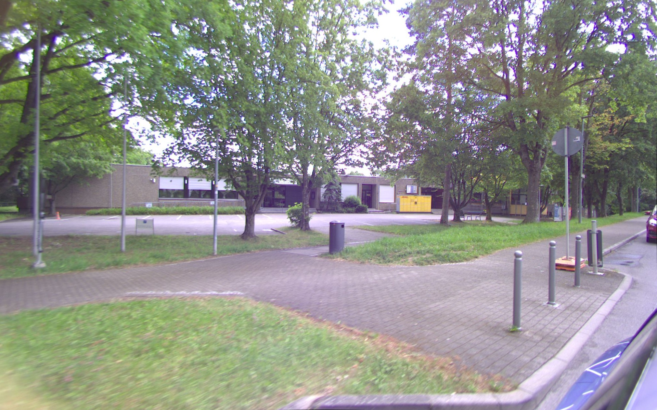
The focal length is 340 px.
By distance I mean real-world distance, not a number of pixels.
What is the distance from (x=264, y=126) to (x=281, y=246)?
442cm

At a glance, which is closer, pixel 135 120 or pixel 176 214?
pixel 135 120

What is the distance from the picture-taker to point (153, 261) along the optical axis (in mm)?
9400

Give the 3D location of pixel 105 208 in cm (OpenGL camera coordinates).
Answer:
(-1886, -62, -2934)

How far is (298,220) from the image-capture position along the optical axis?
21.5 m

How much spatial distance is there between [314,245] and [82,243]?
8.51m

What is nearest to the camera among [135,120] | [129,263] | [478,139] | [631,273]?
[631,273]

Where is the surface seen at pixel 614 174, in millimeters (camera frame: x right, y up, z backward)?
(24067, 2100, -28134)

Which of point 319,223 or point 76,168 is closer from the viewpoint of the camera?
point 319,223

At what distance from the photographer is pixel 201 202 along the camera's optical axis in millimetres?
33922

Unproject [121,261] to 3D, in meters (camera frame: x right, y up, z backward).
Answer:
(-5.28, -1.52, -8.86)

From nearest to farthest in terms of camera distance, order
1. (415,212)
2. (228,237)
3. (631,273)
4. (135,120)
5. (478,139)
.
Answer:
(631,273), (228,237), (135,120), (478,139), (415,212)

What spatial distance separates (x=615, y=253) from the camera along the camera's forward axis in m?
10.1

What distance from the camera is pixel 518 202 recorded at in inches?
1816

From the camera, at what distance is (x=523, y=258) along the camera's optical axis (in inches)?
327

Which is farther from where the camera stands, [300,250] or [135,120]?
[135,120]

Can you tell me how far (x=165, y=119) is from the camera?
53.2 feet

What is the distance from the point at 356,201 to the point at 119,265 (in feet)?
102

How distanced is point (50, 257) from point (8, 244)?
3069mm

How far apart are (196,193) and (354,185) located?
17485mm

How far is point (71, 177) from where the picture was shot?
28.8m

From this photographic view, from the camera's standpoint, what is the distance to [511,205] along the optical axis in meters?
46.6

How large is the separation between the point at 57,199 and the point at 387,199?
3338cm
